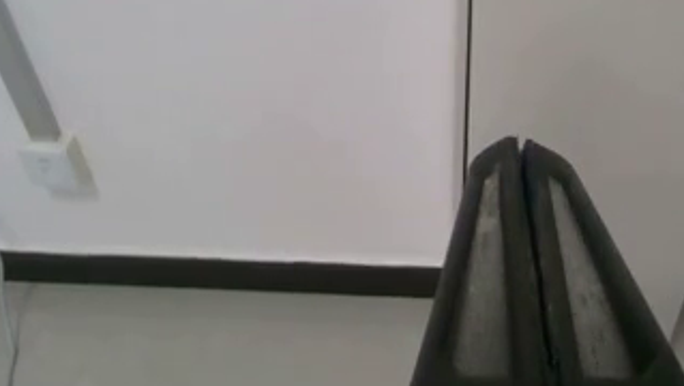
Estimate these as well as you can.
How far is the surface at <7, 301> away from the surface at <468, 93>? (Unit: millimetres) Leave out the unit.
1040
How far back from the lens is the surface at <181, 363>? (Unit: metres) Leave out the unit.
1.20
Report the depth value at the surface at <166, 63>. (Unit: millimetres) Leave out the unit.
1003
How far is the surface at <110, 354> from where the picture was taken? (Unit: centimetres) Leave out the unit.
123
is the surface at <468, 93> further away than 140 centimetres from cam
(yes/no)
No.
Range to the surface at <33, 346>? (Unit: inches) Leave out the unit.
50
